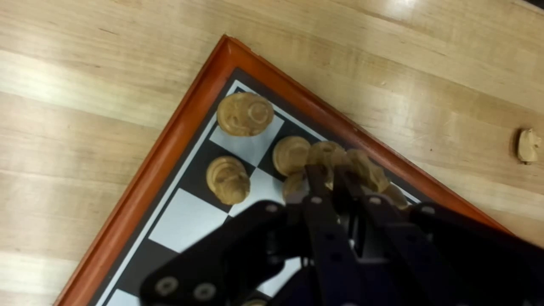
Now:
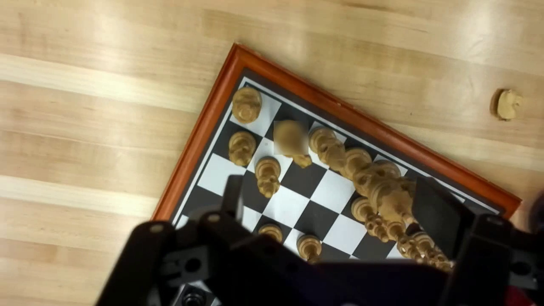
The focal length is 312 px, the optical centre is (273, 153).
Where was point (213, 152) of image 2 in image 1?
[180, 186]
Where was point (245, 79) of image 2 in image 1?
[236, 83]
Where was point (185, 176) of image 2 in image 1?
[129, 223]
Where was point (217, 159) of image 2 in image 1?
[185, 197]
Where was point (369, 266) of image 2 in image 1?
on the gripper
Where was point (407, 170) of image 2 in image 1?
hidden
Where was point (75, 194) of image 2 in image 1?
out of view
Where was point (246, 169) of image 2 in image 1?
[228, 214]
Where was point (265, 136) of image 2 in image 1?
[259, 166]
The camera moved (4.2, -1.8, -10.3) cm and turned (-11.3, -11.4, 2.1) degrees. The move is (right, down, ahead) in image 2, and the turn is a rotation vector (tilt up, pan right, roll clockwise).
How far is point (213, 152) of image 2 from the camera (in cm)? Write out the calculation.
Same point in image 1: (180, 186)
Lens distortion: small
Corrected for the turn = (180, 186) rotated by (11.3, 11.4, -2.1) degrees = (245, 126)
Disparity in x = 245 - 213 = 32 px
Pixels from centre = 245 - 273 = -28 px
Depth = (focal length · move right - pixels from centre · move ahead) / disparity = (312 · 4.2 - (-28) · (-10.3)) / 32 = (1310.4 - 288.4) / 32 = 1022 / 32 = 31.9 cm
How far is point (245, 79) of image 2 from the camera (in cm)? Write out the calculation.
Same point in image 1: (236, 83)
Lens distortion: small
Corrected for the turn = (236, 83) rotated by (11.3, 11.4, -2.1) degrees = (294, 15)
Disparity in y = 15 - 79 = -64 px
Pixels from centre = 15 - 153 = -138 px
Depth = (focal length · move down - pixels from centre · move ahead) / disparity = (312 · (-1.8) - (-138) · (-10.3)) / (-64) = (-561.6 - 1421.4) / (-64) = -1983 / (-64) = 31.0 cm
